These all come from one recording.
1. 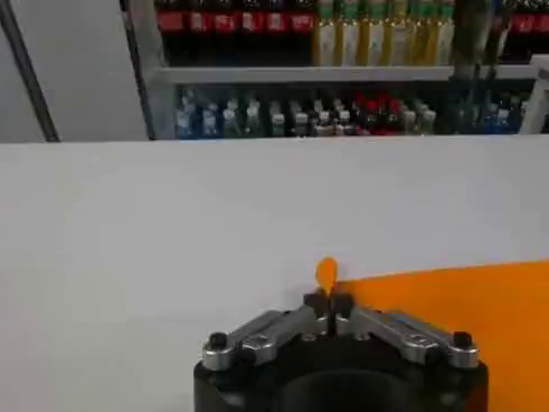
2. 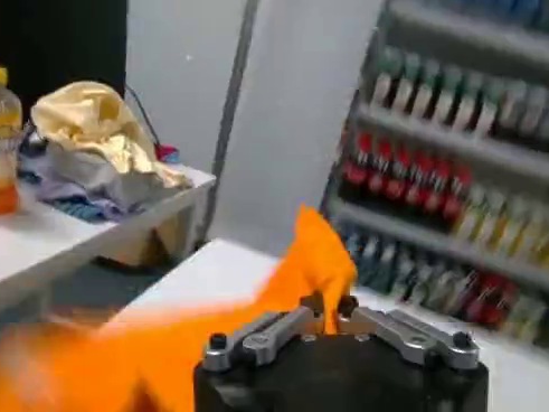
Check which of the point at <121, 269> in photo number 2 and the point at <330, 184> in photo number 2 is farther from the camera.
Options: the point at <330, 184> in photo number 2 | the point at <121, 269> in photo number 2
the point at <121, 269> in photo number 2
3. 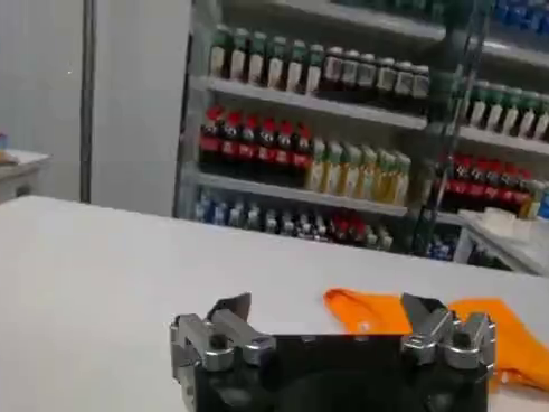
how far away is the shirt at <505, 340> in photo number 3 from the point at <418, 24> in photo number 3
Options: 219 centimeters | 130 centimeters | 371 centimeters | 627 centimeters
130 centimeters
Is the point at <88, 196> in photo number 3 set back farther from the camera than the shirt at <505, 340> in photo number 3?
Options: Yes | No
Yes
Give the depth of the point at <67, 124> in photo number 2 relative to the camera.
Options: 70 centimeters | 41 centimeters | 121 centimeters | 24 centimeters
70 centimeters
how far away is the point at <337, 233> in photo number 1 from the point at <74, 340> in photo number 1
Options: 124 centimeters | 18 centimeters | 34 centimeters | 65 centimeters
18 centimeters
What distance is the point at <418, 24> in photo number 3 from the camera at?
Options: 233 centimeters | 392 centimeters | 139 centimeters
139 centimeters
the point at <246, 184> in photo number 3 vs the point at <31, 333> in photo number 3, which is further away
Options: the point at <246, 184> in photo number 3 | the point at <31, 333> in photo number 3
the point at <246, 184> in photo number 3
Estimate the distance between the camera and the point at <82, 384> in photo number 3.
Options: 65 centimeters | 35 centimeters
35 centimeters
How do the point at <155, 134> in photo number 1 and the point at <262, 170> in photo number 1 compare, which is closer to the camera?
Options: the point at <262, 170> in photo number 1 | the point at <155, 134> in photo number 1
the point at <262, 170> in photo number 1
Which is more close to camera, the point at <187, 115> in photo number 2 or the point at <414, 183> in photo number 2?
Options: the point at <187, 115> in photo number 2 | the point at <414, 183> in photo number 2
the point at <414, 183> in photo number 2
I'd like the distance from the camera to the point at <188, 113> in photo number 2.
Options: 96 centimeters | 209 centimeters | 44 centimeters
209 centimeters
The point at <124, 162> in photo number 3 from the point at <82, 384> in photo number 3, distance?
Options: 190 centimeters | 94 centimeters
190 centimeters
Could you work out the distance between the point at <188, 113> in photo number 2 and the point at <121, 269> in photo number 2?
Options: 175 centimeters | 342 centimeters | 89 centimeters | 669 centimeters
89 centimeters
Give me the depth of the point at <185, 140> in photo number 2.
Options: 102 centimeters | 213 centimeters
213 centimeters
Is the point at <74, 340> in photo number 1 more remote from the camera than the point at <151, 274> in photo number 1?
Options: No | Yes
No
